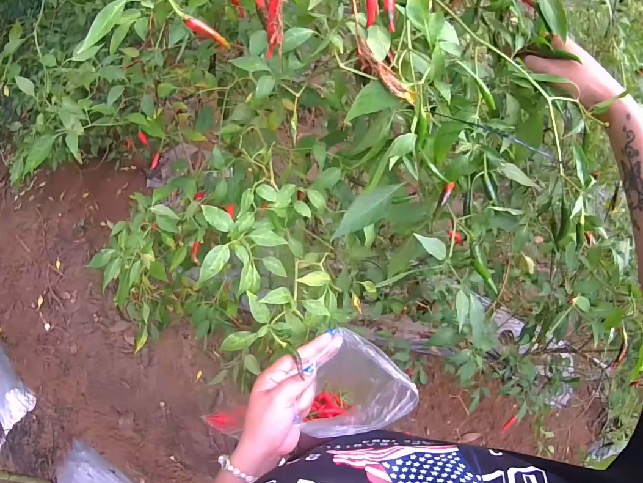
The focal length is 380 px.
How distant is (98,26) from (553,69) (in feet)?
1.229

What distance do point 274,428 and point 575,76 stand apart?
1.378 ft

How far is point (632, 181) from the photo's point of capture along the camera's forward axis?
24.3cm

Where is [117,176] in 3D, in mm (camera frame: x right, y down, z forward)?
(-1073, -348, 1739)

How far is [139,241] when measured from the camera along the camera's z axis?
49.6 cm

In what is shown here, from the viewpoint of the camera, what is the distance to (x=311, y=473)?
25.6 cm

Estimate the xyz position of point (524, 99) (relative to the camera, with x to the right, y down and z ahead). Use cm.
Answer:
(21.4, -15.2, 33.4)

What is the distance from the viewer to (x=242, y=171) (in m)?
0.499

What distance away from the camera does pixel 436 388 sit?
140.1 cm

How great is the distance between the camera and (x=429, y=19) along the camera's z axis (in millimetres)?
217

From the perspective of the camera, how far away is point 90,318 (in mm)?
1422

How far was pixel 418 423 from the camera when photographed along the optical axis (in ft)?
4.353

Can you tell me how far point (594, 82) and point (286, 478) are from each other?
418 mm

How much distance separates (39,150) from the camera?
40.6 cm

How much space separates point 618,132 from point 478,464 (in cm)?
30.6

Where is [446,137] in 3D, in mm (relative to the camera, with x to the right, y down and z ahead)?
(103, -86, 290)
